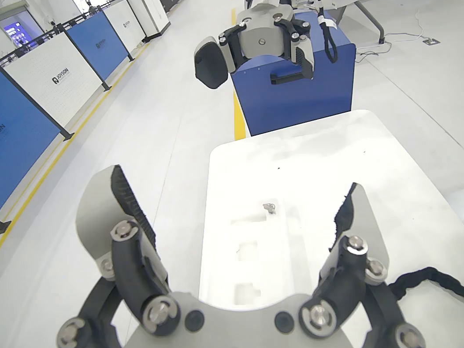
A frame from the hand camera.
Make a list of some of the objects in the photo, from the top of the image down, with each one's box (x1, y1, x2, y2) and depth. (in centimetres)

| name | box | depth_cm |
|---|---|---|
| blue partition panel | [67, 12, 128, 81] | 369.6 |
| white partition panel | [4, 33, 101, 126] | 285.8 |
| small metal part | [111, 220, 138, 242] | 8.2 |
| small metal part | [365, 257, 388, 285] | 7.7 |
| small metal part | [142, 296, 178, 333] | 5.8 |
| small metal part | [301, 300, 337, 337] | 5.7 |
| small metal part | [185, 310, 205, 333] | 5.8 |
| small metal part | [275, 311, 294, 334] | 5.9 |

